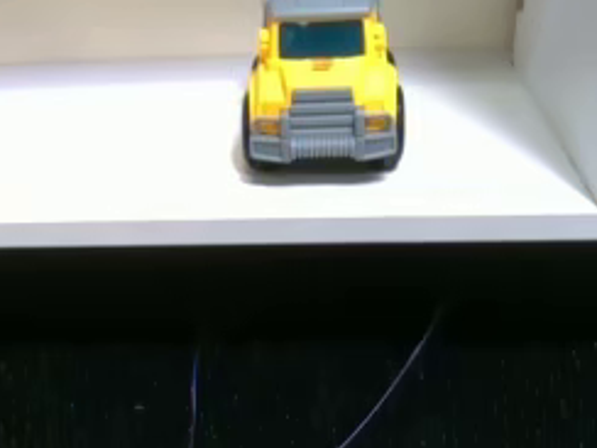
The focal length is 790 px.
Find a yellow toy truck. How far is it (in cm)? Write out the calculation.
Location: (324, 99)
Edge pixels: (255, 62), (395, 62)
Size in pixels = 395 - 255 = 140 px
Real size ≈ 5.6 cm
Distance = focal length * real size / size in pixels = 790 * 5.6 / 140 = 31.6 cm
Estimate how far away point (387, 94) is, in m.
0.307
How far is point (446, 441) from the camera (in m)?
0.330
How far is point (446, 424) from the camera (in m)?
0.339
